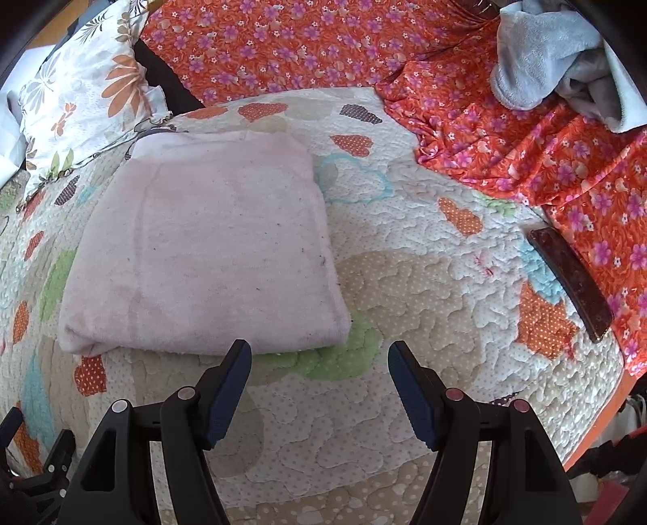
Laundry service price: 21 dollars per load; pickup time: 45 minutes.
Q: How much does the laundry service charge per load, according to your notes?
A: The laundry service charges 21 dollars per load.
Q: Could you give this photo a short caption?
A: Folded pink cloth on a patchwork-style quilt
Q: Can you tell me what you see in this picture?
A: A folded pale pink cloth lies on a quilted, patterned bedspread, with a floral pillow, red flowered fabric, a grey cloth and a dark phone-like object around it, and black gripper fingers in the foreground.
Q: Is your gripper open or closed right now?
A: It looks open.
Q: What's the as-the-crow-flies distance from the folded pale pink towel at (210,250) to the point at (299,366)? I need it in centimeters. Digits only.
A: 9
